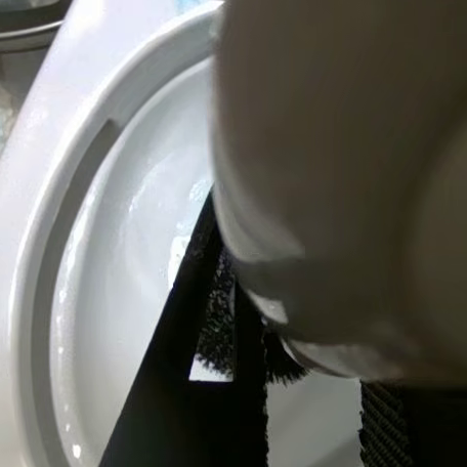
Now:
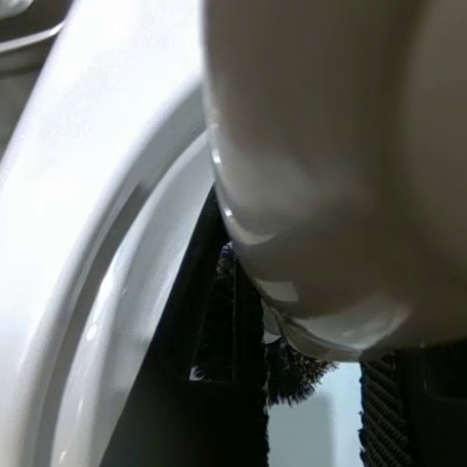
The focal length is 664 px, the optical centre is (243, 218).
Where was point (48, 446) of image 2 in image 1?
[48, 275]
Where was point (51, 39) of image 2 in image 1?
hidden
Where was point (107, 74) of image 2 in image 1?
[87, 50]
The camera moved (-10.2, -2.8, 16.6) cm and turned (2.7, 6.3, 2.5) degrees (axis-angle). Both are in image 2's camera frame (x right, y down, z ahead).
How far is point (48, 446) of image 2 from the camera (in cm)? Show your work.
Same point in image 1: (48, 275)
Lens distortion: small
Corrected for the turn = (48, 275) rotated by (-2.7, -6.3, -2.5) degrees = (-32, 320)
Shift in y = 320 - 446 = -126 px
Pixels from centre = 320 - 218 = 102 px
Depth = (focal length * move down - pixels from centre * move ahead) / shift = (664 * (-2.8) - 102 * 16.6) / (-126) = (-1859.2 - 1693.2) / (-126) = -3552.4 / (-126) = 28.2 cm
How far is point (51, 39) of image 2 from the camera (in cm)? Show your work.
Same point in image 1: hidden, so can't triangulate
Estimated depth ≈ 39.7 cm
